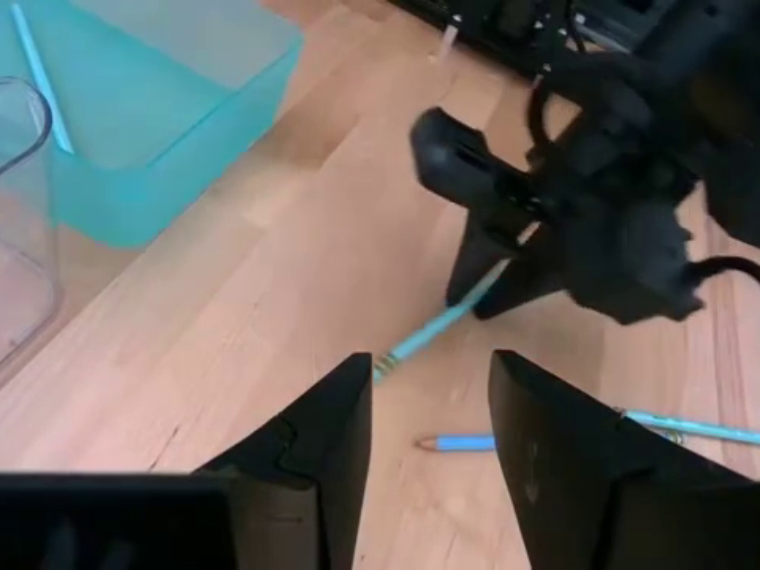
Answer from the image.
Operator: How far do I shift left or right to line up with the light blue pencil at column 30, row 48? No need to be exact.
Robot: left: 247 millimetres
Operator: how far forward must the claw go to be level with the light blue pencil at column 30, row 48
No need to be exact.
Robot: ~281 millimetres
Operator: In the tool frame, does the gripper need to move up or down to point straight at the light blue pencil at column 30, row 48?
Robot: up
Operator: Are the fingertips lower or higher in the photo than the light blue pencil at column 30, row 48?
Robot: lower
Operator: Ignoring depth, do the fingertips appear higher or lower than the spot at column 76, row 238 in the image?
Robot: lower
